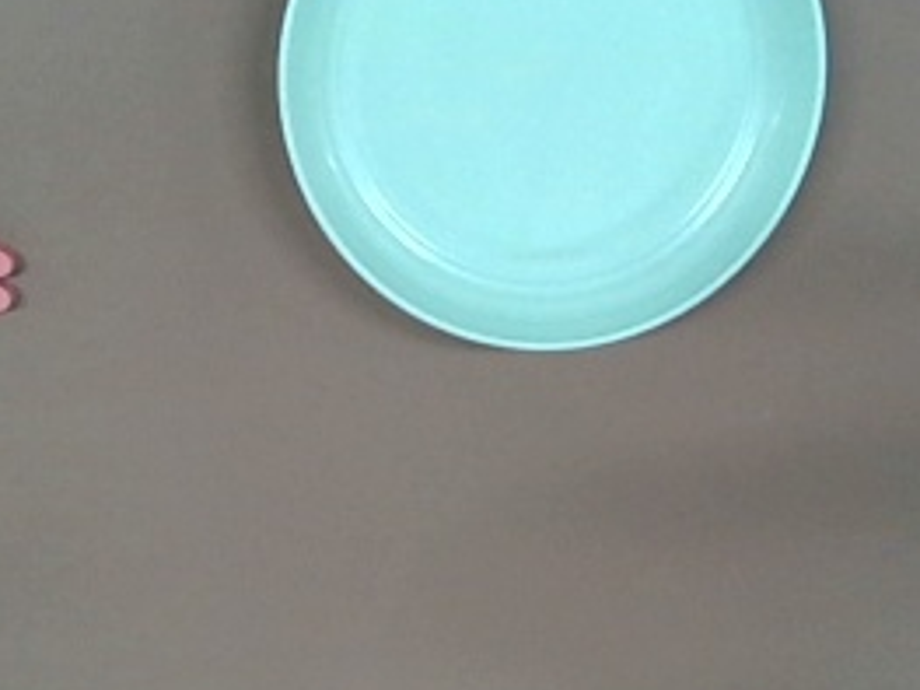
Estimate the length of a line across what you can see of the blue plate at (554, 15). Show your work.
Physical size ≈ 19.6 cm
Edges: (281, 70), (823, 70)
Size in the image = 823 - 281 = 542 px
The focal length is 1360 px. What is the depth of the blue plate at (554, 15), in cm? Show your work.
Depth = focal length · physical size / size in the image = 1360 · 19.6 / 542 = 49.2 cm
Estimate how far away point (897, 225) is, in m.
0.531
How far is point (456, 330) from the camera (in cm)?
51.8
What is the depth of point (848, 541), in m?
0.575
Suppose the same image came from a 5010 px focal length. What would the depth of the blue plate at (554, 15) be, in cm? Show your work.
Depth = focal length · physical size / size in the image = 5010 · 19.6 / 542 = 181.2 cm
